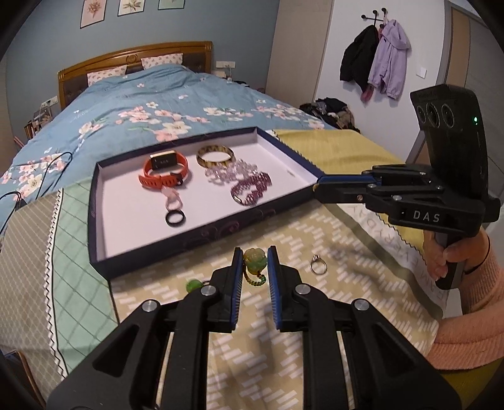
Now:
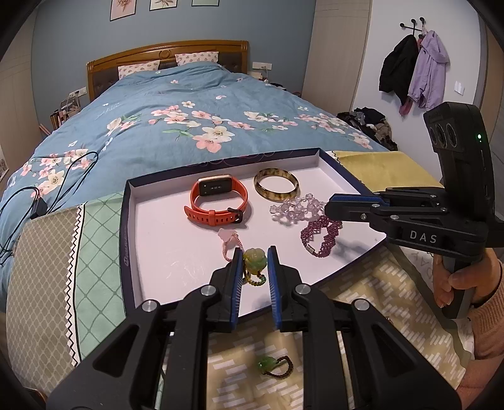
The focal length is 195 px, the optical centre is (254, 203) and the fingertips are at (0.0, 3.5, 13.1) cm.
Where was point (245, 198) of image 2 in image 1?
[185, 166]
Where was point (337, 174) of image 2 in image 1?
[273, 147]
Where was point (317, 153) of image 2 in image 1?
[254, 131]
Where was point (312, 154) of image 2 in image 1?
[250, 132]
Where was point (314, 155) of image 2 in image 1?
[252, 133]
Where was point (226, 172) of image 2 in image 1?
[172, 149]
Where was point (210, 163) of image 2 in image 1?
[160, 144]
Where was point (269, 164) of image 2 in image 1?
[209, 142]
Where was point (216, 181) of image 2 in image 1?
[164, 156]
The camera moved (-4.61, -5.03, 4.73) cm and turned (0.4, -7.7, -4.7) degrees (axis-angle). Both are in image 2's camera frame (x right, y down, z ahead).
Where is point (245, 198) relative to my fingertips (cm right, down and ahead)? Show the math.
Same point in image 1: (185, 166)
Lens distortion: too large to triangulate
Depth ≈ 21.5 cm
Right of the camera = (x - centre x) * depth / focal length = (245 - 254) * 21.5 / 195 = -1.0 cm
Down from the camera = (y - centre y) * depth / focal length = (198 - 203) * 21.5 / 195 = -0.6 cm
From the fingertips = (right, down, depth) - fingertips = (-1.0, -0.6, 21.5) - (0.0, 3.5, 13.1) = (-1.0, -4.1, 8.4) cm
Between the fingers? no
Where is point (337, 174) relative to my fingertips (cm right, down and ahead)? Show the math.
Same point in image 1: (273, 147)
Lens distortion: too large to triangulate
Depth ≈ 28.8 cm
Right of the camera ≈ 13.2 cm
Down from the camera ≈ -4.5 cm
From the fingertips = (right, down, depth) - fingertips = (13.2, -4.5, 28.8) - (0.0, 3.5, 13.1) = (13.2, -8.0, 15.7) cm
Between the fingers? no
